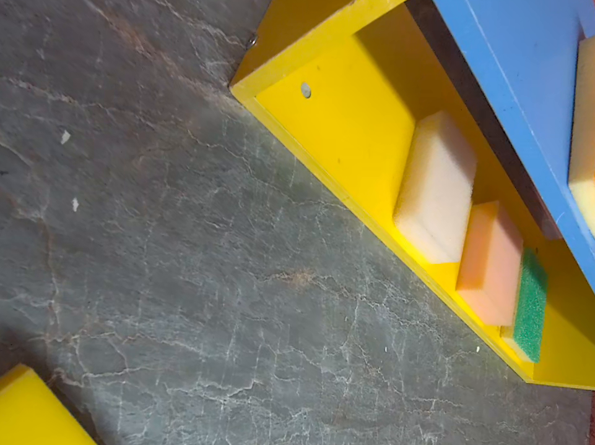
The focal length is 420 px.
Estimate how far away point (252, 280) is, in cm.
26.2
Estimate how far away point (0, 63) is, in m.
0.178
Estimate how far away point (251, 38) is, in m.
0.273
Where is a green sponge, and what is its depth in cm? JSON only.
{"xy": [522, 335], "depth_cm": 47.7}
